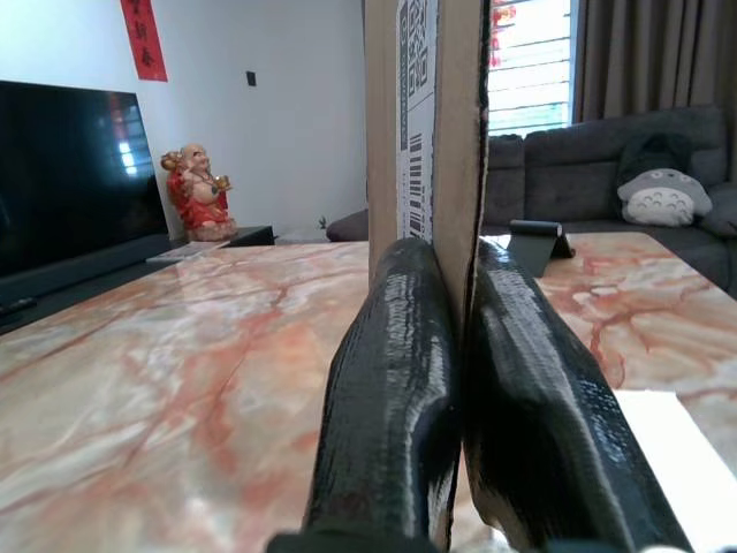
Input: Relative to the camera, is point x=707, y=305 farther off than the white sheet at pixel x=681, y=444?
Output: Yes.
